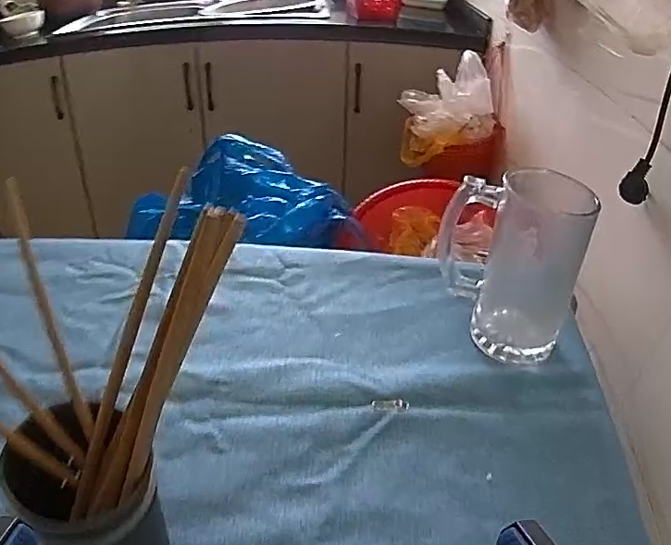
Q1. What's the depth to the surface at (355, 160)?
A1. 148 cm

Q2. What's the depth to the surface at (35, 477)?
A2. 26 cm

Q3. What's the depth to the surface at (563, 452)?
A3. 39 cm

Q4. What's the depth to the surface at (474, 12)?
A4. 136 cm

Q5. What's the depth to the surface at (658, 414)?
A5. 54 cm

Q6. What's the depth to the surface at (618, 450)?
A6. 40 cm

